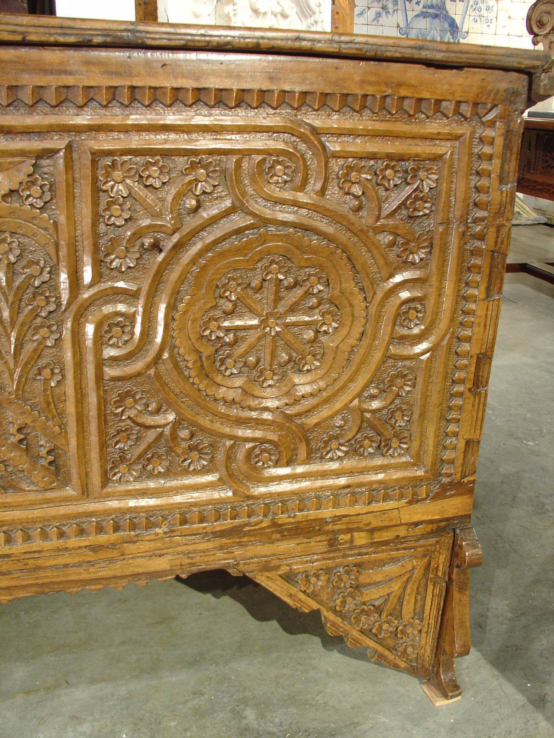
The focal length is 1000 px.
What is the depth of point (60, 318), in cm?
113.0
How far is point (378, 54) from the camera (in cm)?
109.0
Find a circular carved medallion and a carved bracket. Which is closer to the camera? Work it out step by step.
Circular carved medallion: pixel (269, 319), depth: about 118.5 cm
Carved bracket: pixel (455, 618), depth: about 135.7 cm
Comparison: 118.5 < 135.7
Closer to the camera: circular carved medallion
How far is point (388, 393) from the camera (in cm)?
124.8
